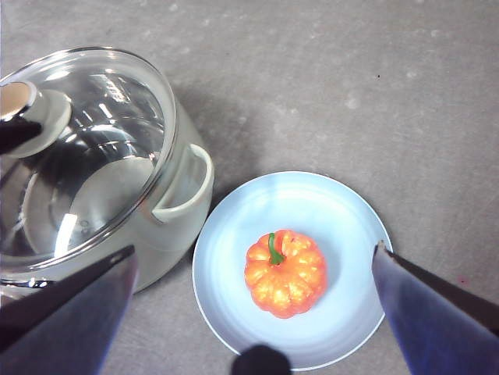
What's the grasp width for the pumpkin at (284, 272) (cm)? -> Roughly 7.5 centimetres.
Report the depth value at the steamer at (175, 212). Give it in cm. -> Close to 28.8 centimetres.
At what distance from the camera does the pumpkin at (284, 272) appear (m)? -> That's 0.315 metres.
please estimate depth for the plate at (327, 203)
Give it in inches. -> Roughly 15.3 inches.
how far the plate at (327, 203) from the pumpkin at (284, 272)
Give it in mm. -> Roughly 109 millimetres.
